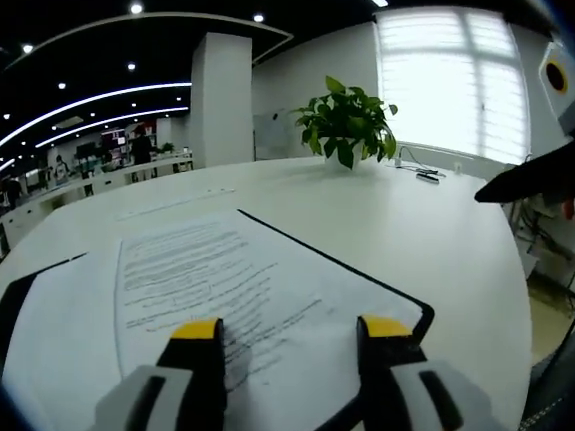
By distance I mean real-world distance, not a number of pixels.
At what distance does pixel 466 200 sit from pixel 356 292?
0.563 m

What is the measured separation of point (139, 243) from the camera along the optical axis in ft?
0.703

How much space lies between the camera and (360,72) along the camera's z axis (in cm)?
206.7

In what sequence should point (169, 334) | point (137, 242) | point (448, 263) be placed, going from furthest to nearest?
point (137, 242) > point (448, 263) > point (169, 334)

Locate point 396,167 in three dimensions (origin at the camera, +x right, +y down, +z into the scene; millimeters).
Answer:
(585, -264, 1006)

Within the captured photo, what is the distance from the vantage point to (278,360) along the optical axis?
89 mm

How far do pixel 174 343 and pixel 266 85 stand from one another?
424.0 centimetres

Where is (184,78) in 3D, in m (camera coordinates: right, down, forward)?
(-2.556, -3.434, 3.950)

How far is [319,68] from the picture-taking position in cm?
250.6

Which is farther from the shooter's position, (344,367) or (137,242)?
(137,242)

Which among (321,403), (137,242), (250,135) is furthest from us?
(250,135)

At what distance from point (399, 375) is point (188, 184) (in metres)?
0.687

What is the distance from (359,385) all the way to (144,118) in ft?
25.356

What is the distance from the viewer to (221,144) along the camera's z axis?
2636mm

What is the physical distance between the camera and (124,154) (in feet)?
11.600

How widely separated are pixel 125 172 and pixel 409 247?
2.405 metres

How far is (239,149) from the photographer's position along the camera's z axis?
9.343 feet

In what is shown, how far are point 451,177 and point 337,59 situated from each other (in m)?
2.385

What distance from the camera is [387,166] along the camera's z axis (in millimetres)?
1044

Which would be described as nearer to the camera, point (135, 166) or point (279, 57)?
point (135, 166)

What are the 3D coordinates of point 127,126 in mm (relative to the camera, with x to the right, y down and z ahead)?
(-5280, -3010, 4989)

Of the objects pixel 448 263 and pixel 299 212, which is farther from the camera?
pixel 299 212

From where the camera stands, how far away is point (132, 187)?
0.682 metres
